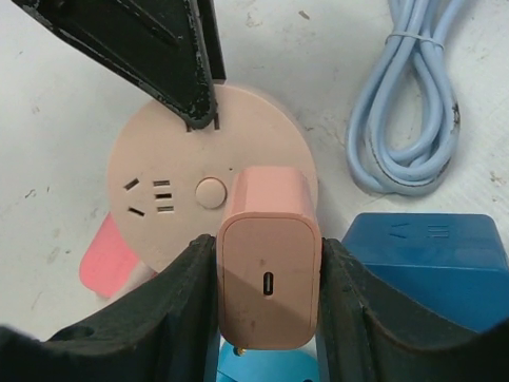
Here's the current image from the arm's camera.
distance gripper fingertips→the blue cube socket near (433, 253) (cm)? Reply in plain English. -> Straight-line range from the fingertips to the blue cube socket near (433, 253): 5.7 centimetres.
